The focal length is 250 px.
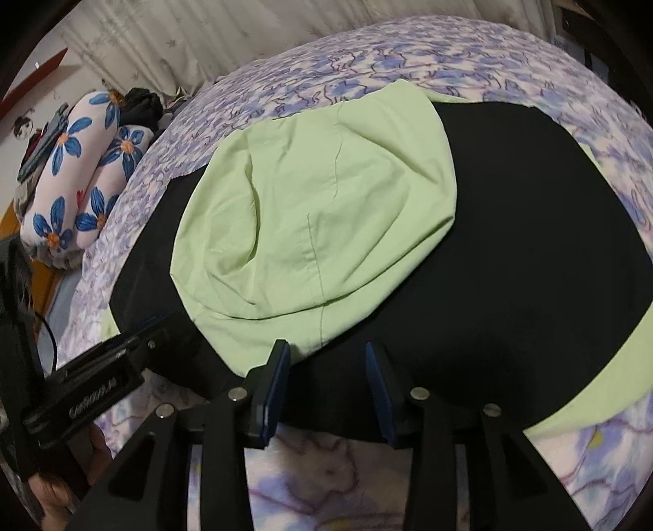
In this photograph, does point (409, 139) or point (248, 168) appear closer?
point (409, 139)

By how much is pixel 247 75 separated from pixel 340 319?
3.220ft

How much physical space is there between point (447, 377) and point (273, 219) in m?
0.164

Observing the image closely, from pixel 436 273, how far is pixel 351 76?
414mm

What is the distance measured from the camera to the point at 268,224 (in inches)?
7.62

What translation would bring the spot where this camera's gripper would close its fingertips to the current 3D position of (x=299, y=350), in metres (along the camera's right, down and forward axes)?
(-0.016, 0.001, 0.002)

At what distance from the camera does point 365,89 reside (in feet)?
0.951

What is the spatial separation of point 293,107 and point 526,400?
45.7cm

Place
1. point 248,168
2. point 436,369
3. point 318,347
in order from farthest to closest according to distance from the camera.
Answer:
point 248,168
point 318,347
point 436,369

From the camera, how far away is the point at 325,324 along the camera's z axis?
0.132 metres

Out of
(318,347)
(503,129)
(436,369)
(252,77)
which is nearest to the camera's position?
(436,369)

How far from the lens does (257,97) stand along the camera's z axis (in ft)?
1.421

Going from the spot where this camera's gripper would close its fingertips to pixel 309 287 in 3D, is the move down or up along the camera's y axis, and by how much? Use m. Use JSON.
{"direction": "up", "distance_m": 0.033}

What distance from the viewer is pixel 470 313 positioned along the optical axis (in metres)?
0.113

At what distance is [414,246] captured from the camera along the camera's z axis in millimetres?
132

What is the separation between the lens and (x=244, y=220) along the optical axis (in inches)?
7.81

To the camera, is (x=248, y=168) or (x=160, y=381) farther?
(x=248, y=168)

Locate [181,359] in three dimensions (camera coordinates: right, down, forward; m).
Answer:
(-0.121, 0.065, 0.173)

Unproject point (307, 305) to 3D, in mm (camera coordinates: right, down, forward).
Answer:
(-11, 14, 138)

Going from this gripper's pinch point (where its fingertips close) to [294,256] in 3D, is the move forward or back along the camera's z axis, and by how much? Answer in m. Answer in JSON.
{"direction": "forward", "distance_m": 0.022}

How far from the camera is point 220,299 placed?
0.163 metres

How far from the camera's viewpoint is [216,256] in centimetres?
18.0

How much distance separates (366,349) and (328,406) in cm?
3.8

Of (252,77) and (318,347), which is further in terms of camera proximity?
(252,77)

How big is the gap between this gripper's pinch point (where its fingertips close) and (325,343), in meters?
0.004

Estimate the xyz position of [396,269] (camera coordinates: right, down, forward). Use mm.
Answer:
(37, -6, 131)

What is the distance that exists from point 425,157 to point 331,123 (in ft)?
0.402
